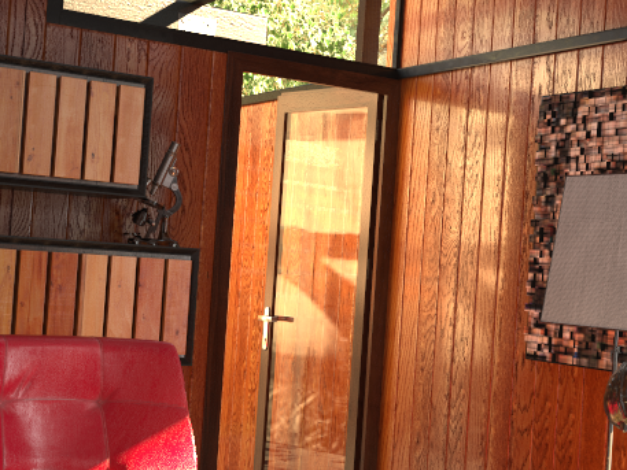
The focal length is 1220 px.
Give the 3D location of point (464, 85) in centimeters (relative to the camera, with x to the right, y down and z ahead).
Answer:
(55, -55, 444)

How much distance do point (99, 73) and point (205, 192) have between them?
0.67 m

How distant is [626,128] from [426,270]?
1.20 m

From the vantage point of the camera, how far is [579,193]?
218 centimetres

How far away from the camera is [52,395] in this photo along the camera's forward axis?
3.09 m

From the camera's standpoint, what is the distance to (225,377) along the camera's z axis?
6027mm

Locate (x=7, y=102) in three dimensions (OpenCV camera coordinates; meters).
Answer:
(-0.91, -0.40, 3.77)

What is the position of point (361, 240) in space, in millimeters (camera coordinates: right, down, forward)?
(193, 22, 4871)

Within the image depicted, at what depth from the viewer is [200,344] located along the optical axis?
174 inches

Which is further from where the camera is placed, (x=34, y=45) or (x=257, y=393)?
(x=257, y=393)

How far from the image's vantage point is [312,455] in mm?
5031

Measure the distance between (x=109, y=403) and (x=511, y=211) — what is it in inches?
65.0

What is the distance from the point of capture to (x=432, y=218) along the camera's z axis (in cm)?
456

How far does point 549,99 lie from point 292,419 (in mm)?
1932

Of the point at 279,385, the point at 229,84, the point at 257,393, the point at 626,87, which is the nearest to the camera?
the point at 626,87

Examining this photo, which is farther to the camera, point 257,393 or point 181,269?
point 257,393

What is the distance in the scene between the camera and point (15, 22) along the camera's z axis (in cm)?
410

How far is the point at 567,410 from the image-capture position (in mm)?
3824

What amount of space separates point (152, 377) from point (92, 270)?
886 millimetres

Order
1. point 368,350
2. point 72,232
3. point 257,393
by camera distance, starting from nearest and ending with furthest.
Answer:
point 72,232 < point 368,350 < point 257,393

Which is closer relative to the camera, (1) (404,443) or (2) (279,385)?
(1) (404,443)

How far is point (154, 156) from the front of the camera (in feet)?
14.2

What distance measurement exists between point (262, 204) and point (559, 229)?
12.0 ft
